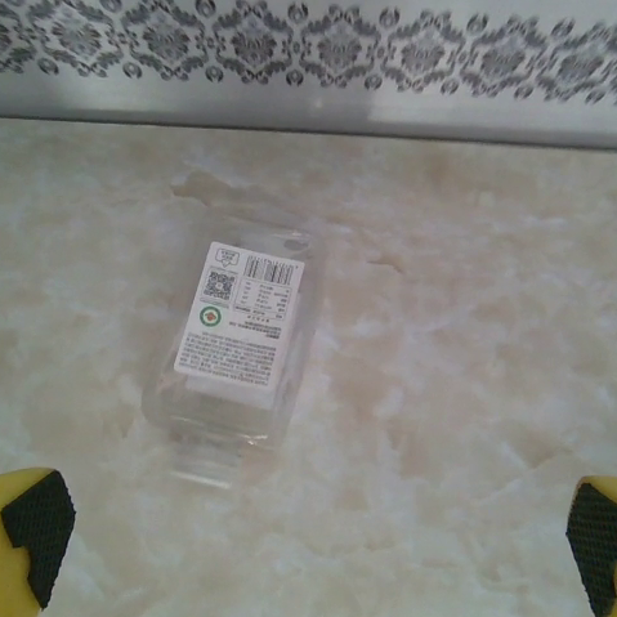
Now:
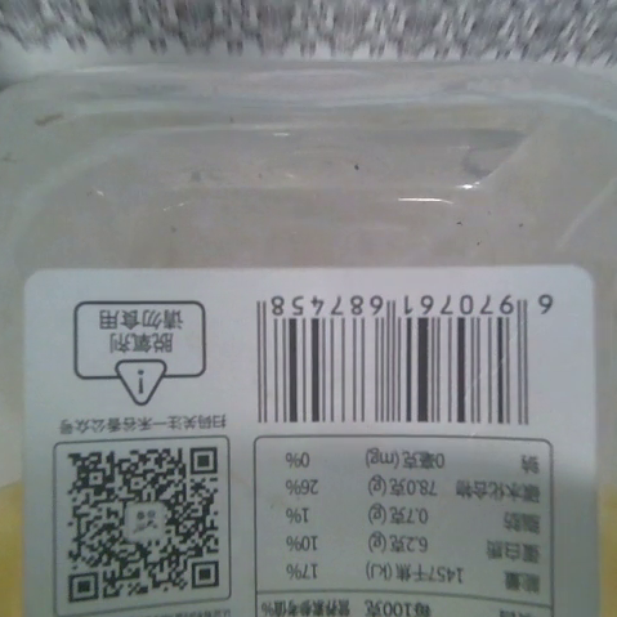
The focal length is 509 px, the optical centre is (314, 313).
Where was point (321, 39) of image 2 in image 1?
[387, 76]
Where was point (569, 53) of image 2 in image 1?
out of view
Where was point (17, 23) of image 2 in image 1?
[76, 55]
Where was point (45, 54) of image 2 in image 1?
[103, 84]
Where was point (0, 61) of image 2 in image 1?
[60, 89]
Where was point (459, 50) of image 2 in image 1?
[543, 91]
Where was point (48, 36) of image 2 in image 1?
[106, 67]
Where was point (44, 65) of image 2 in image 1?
[102, 94]
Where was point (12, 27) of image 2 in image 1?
[71, 58]
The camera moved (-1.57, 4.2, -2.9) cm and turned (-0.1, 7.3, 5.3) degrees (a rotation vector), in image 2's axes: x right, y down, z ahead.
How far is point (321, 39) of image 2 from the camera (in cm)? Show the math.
In image 1: (387, 76)
Lens distortion: small
Corrected for the turn = (387, 76) rotated by (0.1, -7.3, -5.3) degrees = (300, 74)
Disparity in y = 74 − 39 = 35 px
Pixels from centre = 74 − 313 = -239 px
Depth = (focal length × move down − pixels from centre × move ahead) / disparity = (509 × 4.2 − (-239) × (-2.9)) / 35 = (2137.8 − 693.1) / 35 = 1444.7 / 35 = 41.3 cm
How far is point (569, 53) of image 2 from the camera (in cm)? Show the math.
In image 1: out of view, so can't triangulate
Depth by eye ≈ 46.0 cm
